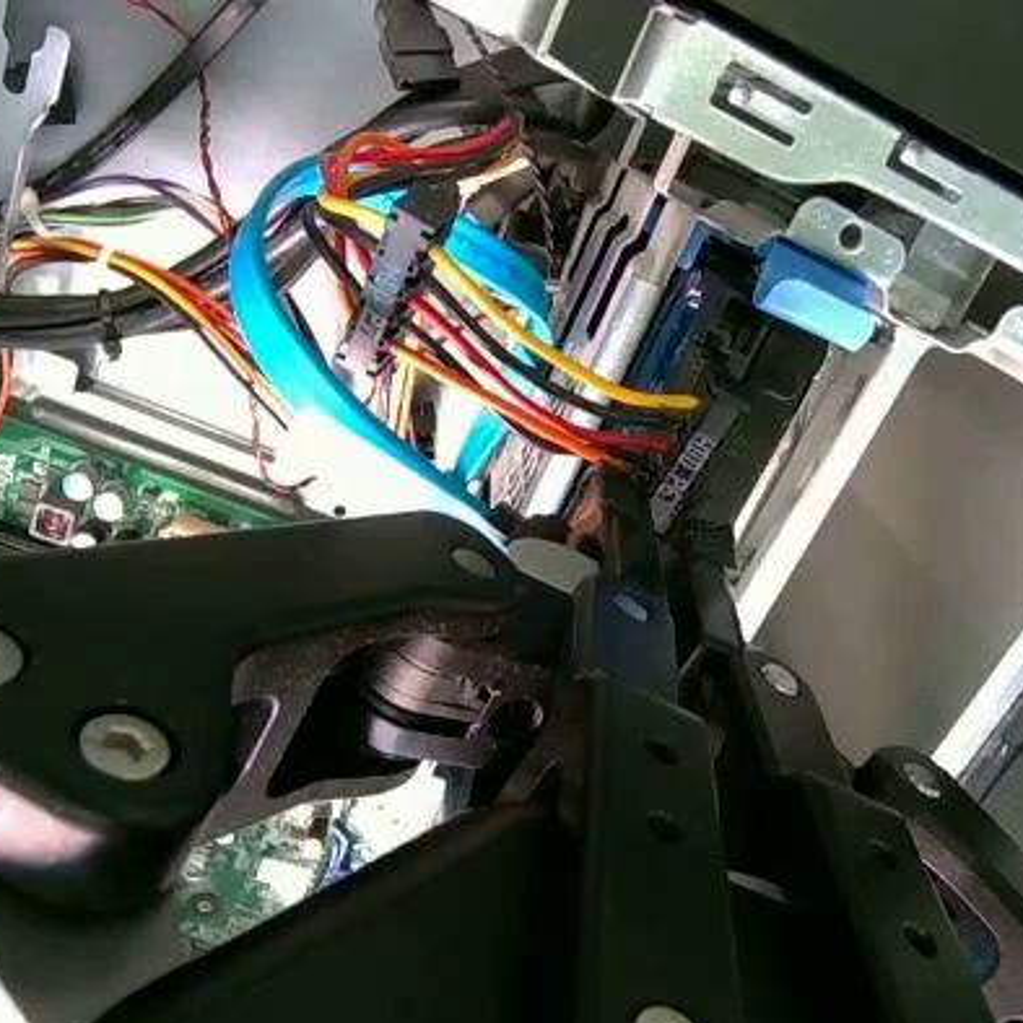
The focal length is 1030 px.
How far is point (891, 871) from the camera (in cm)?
9.1
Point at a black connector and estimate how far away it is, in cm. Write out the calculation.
Position in the image: (414, 40)
Opposite edges: (381, 46), (451, 41)
Size in the image = sqrt((451 - 381)^2 + (46 - 41)^2) = 70 px
Actual size ≈ 1.5 cm
Distance from the camera = focal length * actual size / size in the image = 1030 * 1.5 / 70 = 22.1 cm
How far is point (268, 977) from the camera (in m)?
0.065
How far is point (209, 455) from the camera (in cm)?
30.6
